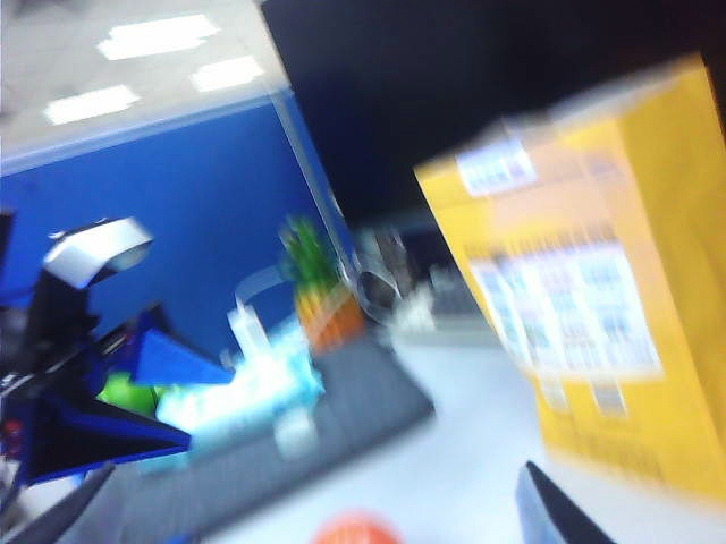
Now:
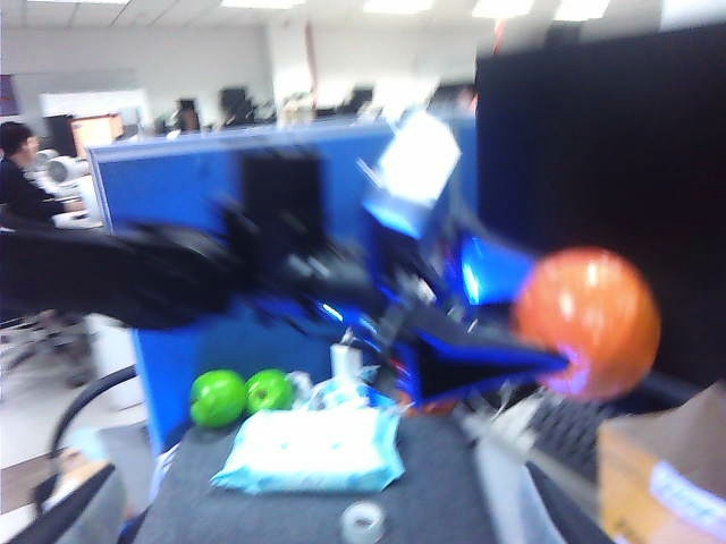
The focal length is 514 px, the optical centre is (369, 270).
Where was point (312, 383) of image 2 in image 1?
hidden
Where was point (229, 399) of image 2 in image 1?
[134, 401]
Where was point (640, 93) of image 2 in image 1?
out of view
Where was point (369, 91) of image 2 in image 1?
hidden
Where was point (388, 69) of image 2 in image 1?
hidden
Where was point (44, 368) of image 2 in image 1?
out of view
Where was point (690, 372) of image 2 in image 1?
hidden
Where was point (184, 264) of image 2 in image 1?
moved
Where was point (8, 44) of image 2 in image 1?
out of view
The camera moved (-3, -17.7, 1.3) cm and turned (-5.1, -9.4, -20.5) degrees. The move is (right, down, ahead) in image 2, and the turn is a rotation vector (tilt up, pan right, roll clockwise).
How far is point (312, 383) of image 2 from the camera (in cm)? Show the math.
In image 1: hidden, so can't triangulate
Estimated depth ≈ 91.0 cm
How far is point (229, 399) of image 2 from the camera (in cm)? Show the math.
In image 1: (134, 401)
Lens distortion: small
With the camera's turn undone = (134, 401) rotated by (5.1, 9.4, 20.5) degrees = (210, 278)
Shift in y = 278 - 399 = -121 px
Pixels from centre = 278 - 270 = 8 px
Depth = (focal length × move down - pixels from centre × move ahead) / shift = (514 × (-17.7) - 8 × 1.3) / (-121) = (-9097.8 - 10.4) / (-121) = -9108.2 / (-121) = 75.3 cm
